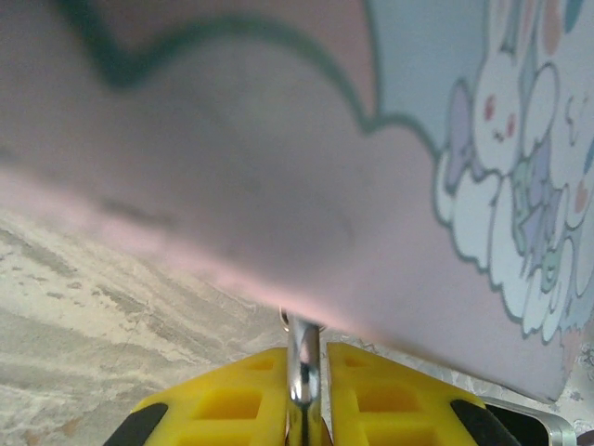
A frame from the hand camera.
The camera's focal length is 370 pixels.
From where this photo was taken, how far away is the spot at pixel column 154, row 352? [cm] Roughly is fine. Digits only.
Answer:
10
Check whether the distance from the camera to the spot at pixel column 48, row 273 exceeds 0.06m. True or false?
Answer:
true
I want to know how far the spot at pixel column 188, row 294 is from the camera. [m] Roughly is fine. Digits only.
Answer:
0.10
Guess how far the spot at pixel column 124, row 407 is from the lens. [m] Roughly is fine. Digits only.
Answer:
0.10
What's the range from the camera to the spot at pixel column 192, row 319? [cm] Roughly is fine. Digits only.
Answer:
11
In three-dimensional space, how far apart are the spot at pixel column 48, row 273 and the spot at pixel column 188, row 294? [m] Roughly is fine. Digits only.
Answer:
0.04
